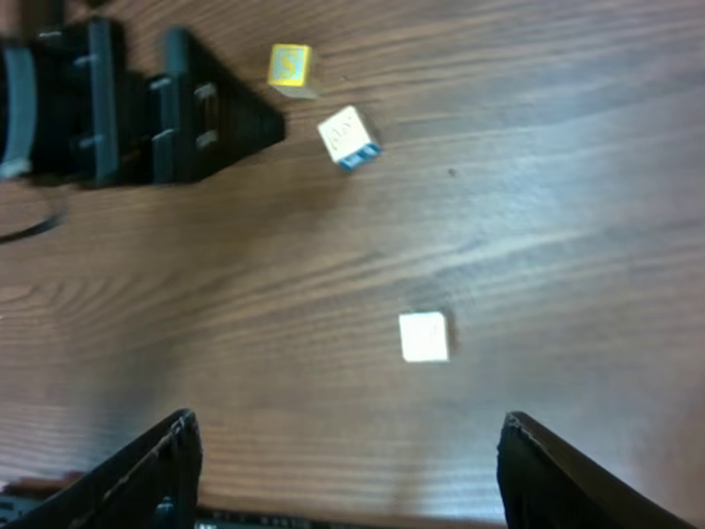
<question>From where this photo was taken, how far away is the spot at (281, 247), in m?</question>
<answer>0.383 meters.</answer>
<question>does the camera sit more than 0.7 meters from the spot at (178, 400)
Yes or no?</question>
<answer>No.</answer>
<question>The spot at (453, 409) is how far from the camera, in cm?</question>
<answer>33.8 centimeters.</answer>
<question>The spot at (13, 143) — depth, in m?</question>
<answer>0.184 meters.</answer>
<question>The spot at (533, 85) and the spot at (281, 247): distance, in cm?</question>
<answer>21.7 centimeters.</answer>
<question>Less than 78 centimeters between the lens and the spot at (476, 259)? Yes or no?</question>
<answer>Yes.</answer>
